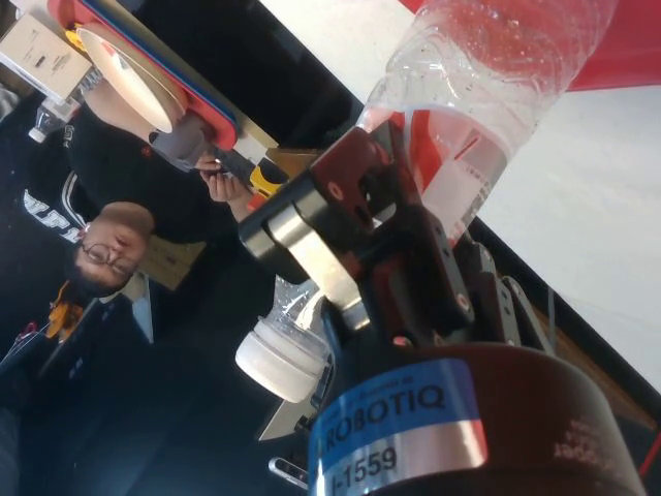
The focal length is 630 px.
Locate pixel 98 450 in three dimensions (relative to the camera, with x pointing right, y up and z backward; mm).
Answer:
(-1144, -934, -3105)

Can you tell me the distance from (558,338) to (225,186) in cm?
89.5

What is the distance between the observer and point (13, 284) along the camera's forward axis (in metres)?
4.590

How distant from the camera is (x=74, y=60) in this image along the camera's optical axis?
48.10 inches

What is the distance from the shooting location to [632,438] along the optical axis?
1187 millimetres

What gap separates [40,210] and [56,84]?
98.5 cm

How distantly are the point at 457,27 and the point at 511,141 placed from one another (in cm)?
4.5

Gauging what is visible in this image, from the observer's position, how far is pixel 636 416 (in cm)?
115.1

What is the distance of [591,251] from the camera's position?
550 millimetres

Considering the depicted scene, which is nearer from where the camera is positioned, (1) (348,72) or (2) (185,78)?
(1) (348,72)

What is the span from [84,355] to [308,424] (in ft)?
11.414

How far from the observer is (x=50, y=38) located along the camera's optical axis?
46.81 inches

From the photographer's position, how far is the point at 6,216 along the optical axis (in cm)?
446.5

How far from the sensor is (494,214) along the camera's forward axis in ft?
2.008

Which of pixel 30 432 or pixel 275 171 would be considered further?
pixel 30 432

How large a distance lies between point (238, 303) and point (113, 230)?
1.271 metres

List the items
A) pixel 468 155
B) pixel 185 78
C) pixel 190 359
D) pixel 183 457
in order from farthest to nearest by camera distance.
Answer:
1. pixel 190 359
2. pixel 183 457
3. pixel 185 78
4. pixel 468 155

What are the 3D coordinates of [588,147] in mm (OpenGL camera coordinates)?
(165, 72, -408)

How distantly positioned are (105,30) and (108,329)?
3362 millimetres

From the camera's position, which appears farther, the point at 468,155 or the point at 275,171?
the point at 275,171

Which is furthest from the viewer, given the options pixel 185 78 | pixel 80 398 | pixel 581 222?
pixel 80 398

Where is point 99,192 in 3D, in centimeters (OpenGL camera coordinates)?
(-65.5, 18.8, -178.1)

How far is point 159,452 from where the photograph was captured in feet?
8.797
